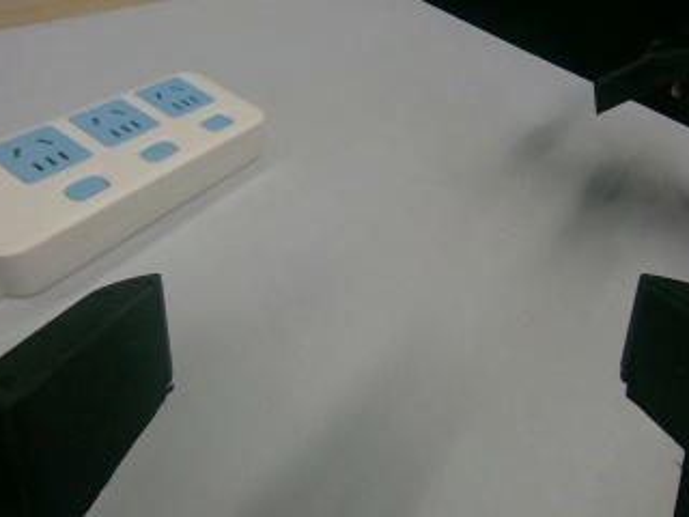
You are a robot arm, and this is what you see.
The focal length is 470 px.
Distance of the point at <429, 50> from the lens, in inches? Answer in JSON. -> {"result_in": 18.6}
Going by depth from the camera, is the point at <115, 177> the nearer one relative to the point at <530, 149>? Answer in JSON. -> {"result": true}
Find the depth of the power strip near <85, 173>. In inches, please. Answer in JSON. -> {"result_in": 8.8}
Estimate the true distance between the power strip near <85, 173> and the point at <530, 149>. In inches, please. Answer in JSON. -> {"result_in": 12.8}
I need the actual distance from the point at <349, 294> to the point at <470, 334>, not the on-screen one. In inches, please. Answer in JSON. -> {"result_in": 2.6}
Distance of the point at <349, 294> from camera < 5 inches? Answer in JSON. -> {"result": false}
